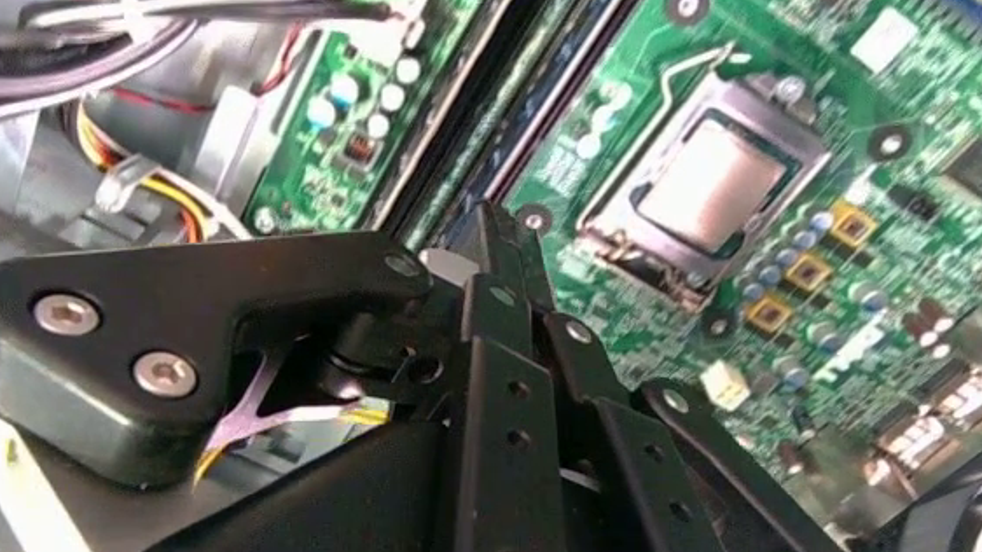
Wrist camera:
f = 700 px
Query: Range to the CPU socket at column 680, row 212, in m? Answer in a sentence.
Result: The camera sees the CPU socket at column 680, row 212 at a depth of 0.21 meters.
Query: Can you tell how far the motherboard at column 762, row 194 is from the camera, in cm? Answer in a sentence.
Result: Seen from the camera, the motherboard at column 762, row 194 lies at a depth of 20 centimeters.
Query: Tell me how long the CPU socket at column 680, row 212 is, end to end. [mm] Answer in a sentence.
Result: The overall length of the CPU socket at column 680, row 212 works out to 65 millimeters.
